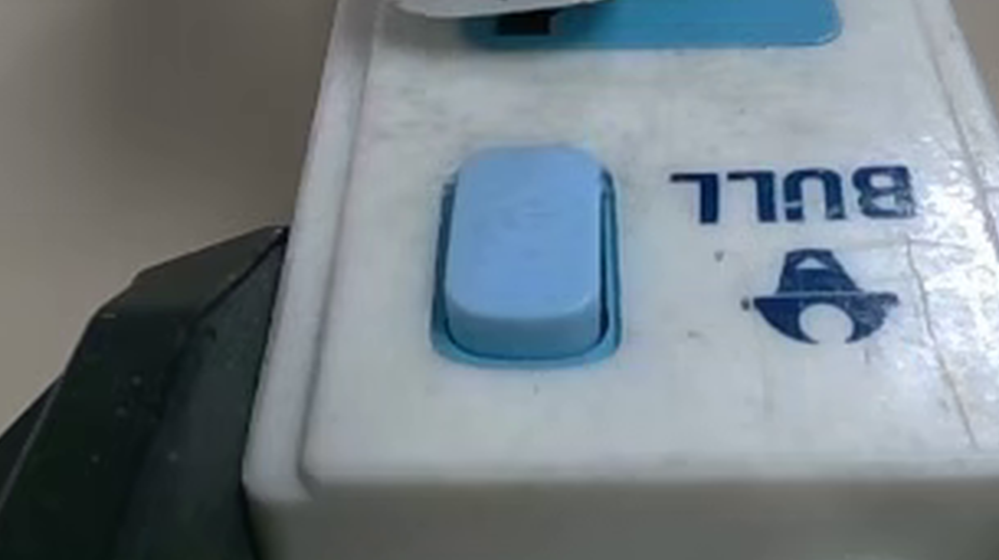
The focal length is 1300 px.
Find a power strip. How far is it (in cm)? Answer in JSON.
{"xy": [679, 371], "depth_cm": 8.6}
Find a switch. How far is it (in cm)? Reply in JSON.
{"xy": [525, 257], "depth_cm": 9.0}
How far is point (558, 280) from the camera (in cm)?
8.8
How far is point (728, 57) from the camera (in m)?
0.109
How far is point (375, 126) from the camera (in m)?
0.105
